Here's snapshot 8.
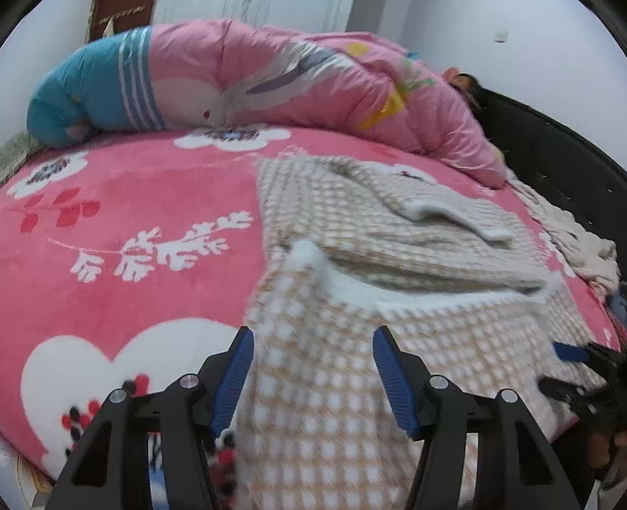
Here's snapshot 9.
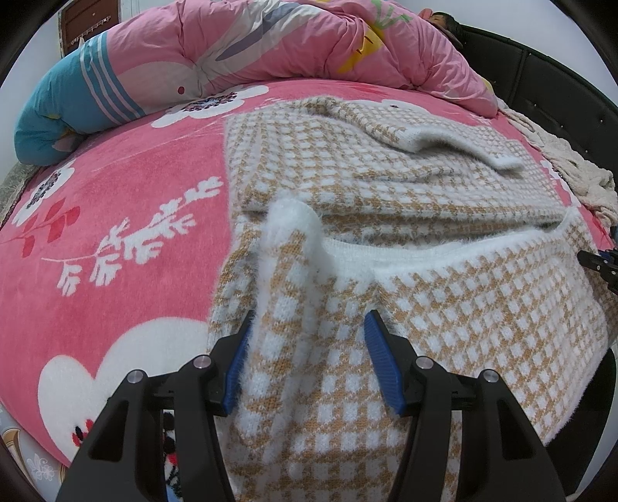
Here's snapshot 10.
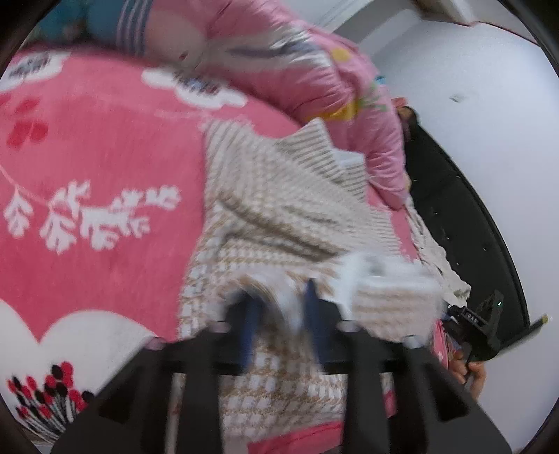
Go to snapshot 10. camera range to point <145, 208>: 6.5in
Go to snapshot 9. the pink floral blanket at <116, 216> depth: 6.8in
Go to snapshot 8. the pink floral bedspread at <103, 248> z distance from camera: 7.2in
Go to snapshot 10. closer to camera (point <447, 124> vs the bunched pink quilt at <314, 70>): the bunched pink quilt at <314, 70>
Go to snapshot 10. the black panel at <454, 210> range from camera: 30.9in
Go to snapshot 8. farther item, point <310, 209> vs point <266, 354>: point <310, 209>
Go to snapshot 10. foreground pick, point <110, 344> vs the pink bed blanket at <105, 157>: point <110, 344>
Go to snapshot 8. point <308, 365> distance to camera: 5.1in
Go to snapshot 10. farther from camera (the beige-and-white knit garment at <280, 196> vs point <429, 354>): the beige-and-white knit garment at <280, 196>
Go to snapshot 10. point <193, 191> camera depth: 8.2in
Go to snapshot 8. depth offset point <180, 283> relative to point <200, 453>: 5.1in
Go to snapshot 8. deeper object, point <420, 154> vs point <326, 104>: point <420, 154>
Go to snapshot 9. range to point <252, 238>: 4.8in
